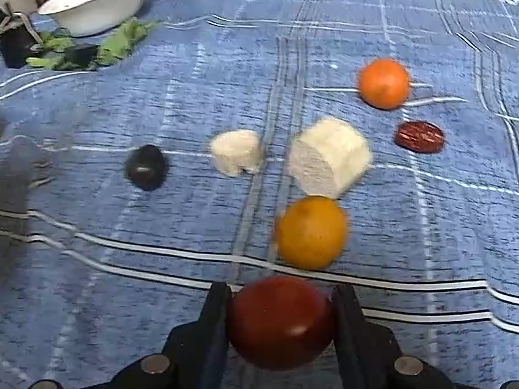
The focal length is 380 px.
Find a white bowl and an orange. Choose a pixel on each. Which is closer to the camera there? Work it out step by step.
White bowl: at (101, 3), depth ≈ 35.3 cm
Orange: at (312, 229), depth ≈ 14.7 cm
Comparison: 14.7 < 35.3
Closer to the camera: orange
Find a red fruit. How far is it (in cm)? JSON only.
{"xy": [281, 322], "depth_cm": 9.8}
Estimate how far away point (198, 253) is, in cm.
17.5
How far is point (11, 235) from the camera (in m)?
0.189
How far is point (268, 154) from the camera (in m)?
0.218
